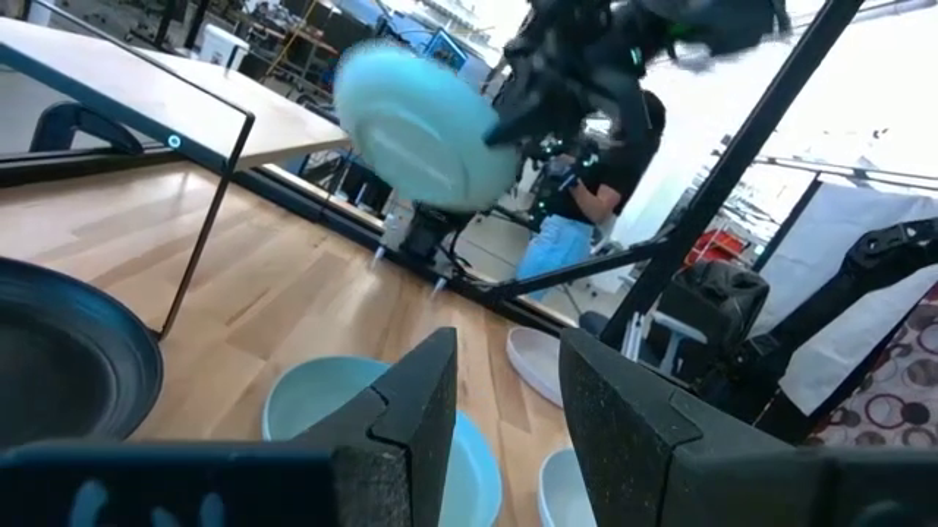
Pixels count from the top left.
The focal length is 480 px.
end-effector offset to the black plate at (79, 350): left: 254 mm / down: 92 mm / forward: 158 mm
